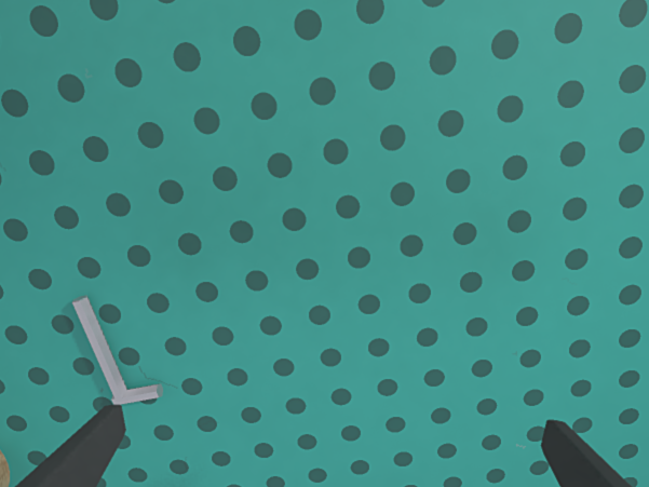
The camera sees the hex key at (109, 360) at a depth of 6.2 inches.
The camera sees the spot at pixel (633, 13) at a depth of 5.0 inches.
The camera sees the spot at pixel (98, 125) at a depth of 5.3 inches.
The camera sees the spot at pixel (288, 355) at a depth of 6.4 inches.
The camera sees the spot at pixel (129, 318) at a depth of 6.1 inches.
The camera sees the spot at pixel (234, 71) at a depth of 5.1 inches.
